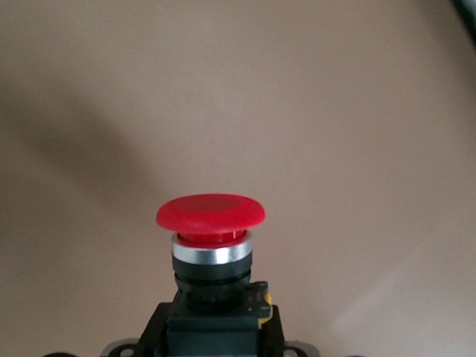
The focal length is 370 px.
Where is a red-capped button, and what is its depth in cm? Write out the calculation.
Pixel: (202, 218)
Endpoints: (156, 219), (263, 219)
Size in pixels = 263 − 156 = 107 px
Real size ≈ 3.9 cm
Depth = focal length × real size ÷ size in pixels = 370 × 3.9 ÷ 107 = 13.5 cm
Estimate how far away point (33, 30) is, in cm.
34.6
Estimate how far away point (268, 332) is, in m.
0.132
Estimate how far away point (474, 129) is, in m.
0.474
